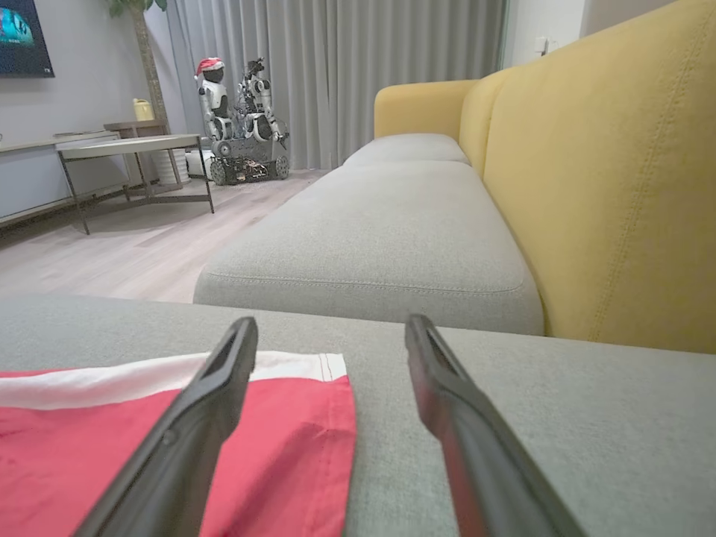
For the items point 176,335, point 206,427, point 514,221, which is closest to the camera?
point 206,427

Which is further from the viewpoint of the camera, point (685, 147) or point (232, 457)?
point (685, 147)

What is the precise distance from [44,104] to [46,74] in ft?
0.614

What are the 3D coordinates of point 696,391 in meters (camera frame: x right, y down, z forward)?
(0.247, 0.090, 0.273)

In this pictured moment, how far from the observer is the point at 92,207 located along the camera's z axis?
257.7 centimetres

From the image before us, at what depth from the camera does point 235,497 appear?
15.5 cm

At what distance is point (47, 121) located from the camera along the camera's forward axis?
2.282 meters

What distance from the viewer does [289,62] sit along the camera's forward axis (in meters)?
3.496

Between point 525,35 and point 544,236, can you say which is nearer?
point 544,236

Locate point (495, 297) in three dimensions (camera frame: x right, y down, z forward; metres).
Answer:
(0.190, 0.042, 0.526)

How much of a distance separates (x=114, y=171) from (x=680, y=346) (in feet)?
9.942

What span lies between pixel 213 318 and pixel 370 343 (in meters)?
0.177

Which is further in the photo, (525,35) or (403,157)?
(525,35)

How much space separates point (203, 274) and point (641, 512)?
602mm

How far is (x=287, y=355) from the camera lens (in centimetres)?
26.2

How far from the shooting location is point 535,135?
75.3cm

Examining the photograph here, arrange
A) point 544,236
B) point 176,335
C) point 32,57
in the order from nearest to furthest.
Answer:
1. point 176,335
2. point 544,236
3. point 32,57

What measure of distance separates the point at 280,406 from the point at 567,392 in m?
0.202

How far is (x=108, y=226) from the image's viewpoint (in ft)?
6.941

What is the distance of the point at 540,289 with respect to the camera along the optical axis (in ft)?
1.961

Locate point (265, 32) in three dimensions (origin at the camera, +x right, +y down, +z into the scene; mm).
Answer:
(-852, -2154, 3435)

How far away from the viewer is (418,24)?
128.48 inches

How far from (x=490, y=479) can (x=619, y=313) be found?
0.480 m
